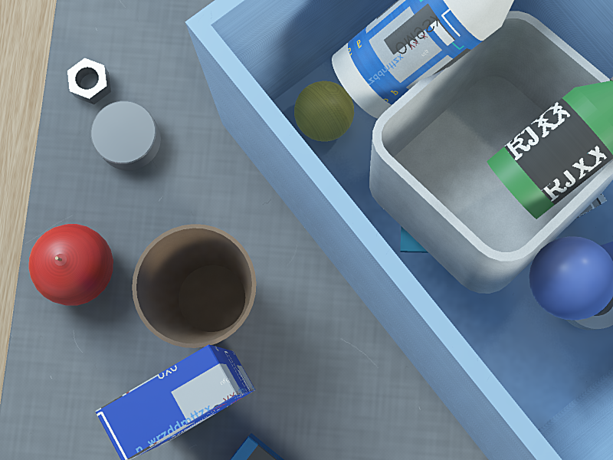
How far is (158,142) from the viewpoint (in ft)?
2.406

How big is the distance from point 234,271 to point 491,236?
0.220 metres

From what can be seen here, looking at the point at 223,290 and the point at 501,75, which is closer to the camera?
the point at 501,75

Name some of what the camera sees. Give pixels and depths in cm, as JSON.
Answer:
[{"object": "ball", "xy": [324, 111], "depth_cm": 69.0}, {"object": "cup", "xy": [194, 286], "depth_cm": 71.5}]

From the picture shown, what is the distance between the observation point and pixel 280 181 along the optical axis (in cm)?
65.5

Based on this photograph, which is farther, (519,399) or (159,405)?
(519,399)

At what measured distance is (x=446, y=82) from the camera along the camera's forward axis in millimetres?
594

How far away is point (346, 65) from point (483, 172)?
0.139 m

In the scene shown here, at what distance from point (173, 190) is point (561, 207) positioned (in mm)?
324

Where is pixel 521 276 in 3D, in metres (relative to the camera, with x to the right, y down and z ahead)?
(0.182, 0.039, 0.715)

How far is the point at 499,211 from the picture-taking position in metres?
0.621

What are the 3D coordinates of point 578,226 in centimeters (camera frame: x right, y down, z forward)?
(23.2, -0.3, 72.2)

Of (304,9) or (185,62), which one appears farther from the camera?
(185,62)

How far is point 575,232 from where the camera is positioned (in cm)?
72.1

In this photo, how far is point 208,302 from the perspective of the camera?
71.3 cm

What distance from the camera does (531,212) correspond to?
54.7cm

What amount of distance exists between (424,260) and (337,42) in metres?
0.201

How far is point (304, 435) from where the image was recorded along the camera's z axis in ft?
2.289
